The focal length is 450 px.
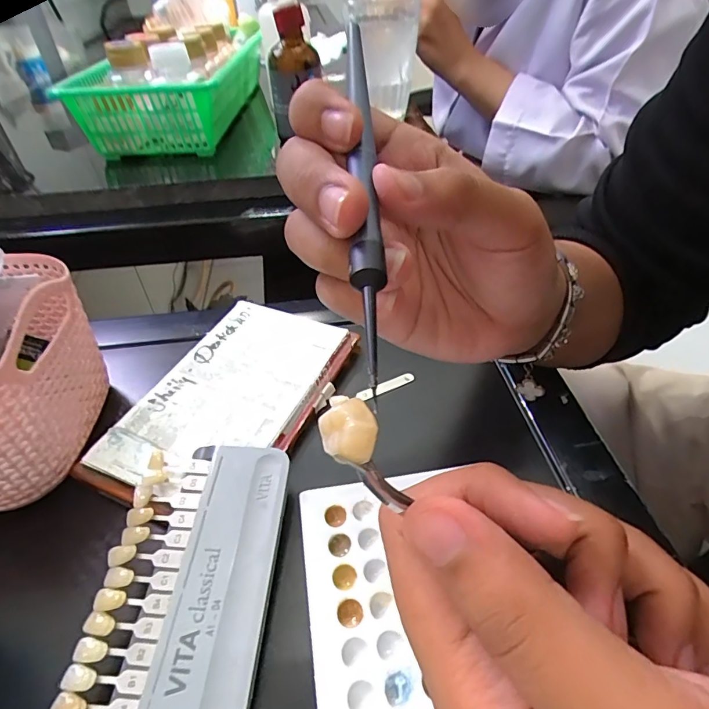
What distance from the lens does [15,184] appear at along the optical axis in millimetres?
571

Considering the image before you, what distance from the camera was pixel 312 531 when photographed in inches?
7.94

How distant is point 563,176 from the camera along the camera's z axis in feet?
1.831

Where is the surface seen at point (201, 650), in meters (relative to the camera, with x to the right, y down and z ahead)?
(-0.056, 0.109, 0.167)

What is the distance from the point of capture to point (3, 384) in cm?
18.3

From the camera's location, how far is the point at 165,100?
13.93 inches

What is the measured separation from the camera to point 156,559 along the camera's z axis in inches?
7.51

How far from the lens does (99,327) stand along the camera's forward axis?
0.325 meters

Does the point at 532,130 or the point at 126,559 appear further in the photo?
the point at 532,130

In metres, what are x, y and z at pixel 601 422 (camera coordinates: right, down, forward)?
(0.217, 0.060, 0.398)

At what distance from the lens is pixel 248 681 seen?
16.3cm

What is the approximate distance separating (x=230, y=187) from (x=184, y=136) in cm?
7.4

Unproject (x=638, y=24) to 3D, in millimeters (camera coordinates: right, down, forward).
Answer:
(291, -338, 464)

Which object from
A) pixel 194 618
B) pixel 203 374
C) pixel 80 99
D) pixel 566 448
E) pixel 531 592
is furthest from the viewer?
pixel 80 99

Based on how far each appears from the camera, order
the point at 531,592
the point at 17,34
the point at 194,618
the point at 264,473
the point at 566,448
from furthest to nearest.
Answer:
the point at 17,34
the point at 566,448
the point at 264,473
the point at 194,618
the point at 531,592

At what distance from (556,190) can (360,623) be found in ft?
1.843

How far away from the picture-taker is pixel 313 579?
0.613ft

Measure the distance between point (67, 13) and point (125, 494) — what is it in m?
1.358

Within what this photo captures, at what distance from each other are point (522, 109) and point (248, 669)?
2.021 feet

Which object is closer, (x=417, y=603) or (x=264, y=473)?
(x=417, y=603)

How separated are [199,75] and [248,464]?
1.139 ft

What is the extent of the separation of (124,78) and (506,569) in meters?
0.469

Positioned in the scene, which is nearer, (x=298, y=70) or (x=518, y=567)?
(x=518, y=567)
